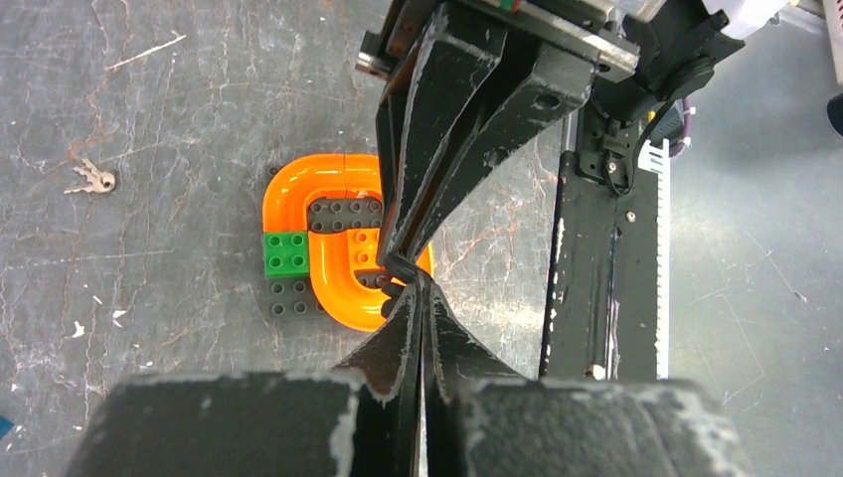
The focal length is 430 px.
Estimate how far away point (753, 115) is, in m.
0.538
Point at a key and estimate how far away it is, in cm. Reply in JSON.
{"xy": [100, 184], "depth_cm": 31.7}
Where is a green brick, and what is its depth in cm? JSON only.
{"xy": [285, 258], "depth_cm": 31.4}
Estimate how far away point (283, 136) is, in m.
0.371
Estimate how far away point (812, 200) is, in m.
0.523
